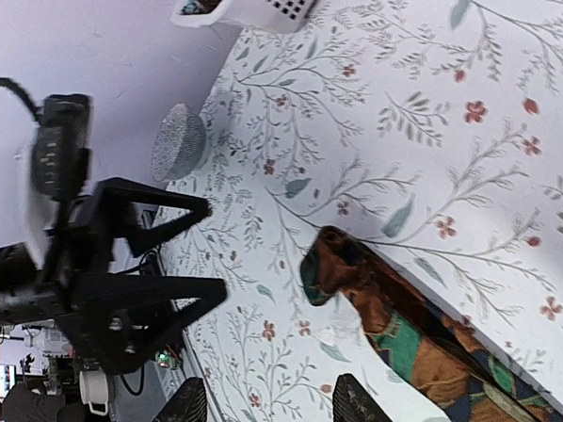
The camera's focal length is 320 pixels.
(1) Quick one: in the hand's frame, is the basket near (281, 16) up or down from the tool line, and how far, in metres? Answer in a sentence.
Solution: The gripper's vertical error to the basket near (281, 16), expressed in its own frame, is 0.163 m up.
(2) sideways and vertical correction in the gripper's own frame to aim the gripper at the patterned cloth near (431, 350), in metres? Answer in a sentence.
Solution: The alignment correction needed for the patterned cloth near (431, 350) in the gripper's frame is 0.092 m right and 0.043 m down.
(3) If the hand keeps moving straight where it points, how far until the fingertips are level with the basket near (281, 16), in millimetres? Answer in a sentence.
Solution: Along the gripper's pointing direction, the basket near (281, 16) lies ahead of the fingertips by 301 mm.
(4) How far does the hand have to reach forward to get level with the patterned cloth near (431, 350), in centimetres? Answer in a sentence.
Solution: Ignoring sideways offset, the patterned cloth near (431, 350) is ahead of the fingertips along the gripper's pointing direction by 4.7 cm.
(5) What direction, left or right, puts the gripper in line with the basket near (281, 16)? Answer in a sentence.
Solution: Measured against the claw, the basket near (281, 16) lies right.
